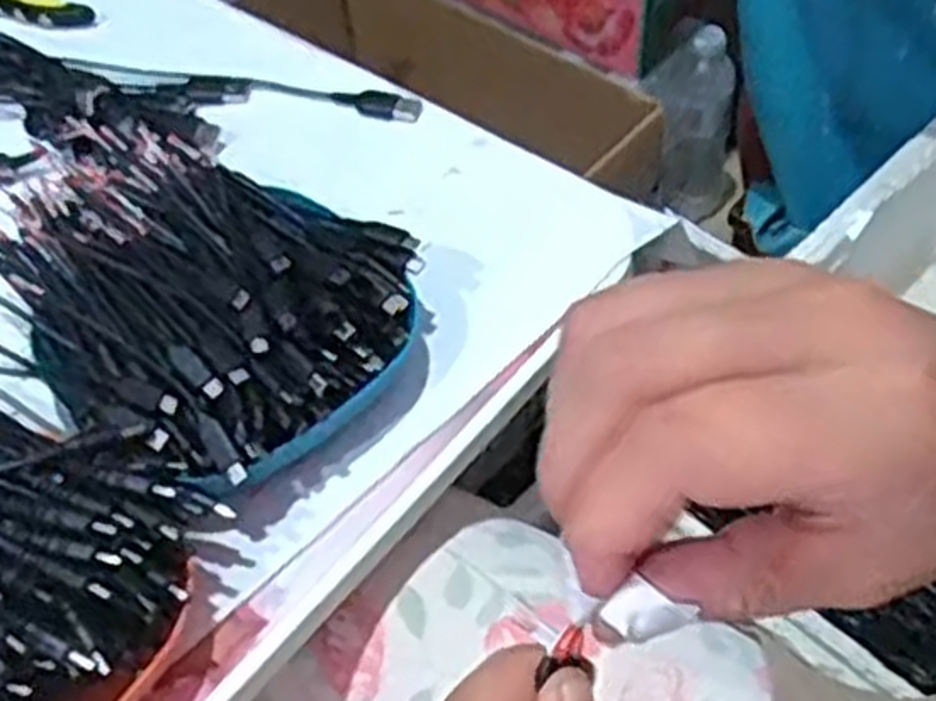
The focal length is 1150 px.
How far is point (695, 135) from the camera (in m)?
1.161
